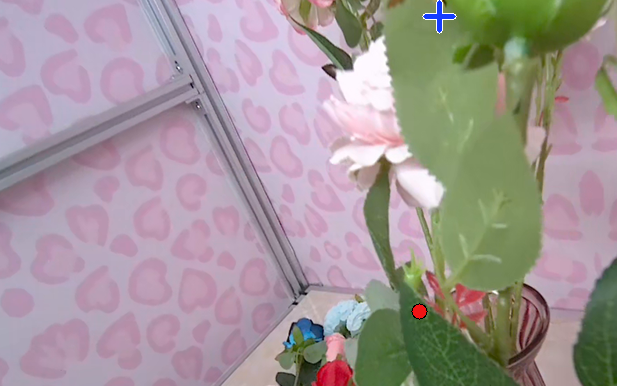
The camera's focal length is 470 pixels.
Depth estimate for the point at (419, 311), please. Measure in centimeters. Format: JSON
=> {"value_cm": 12.2}
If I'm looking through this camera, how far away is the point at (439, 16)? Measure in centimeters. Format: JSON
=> {"value_cm": 12.7}
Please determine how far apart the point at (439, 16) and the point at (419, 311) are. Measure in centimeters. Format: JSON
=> {"value_cm": 7.4}
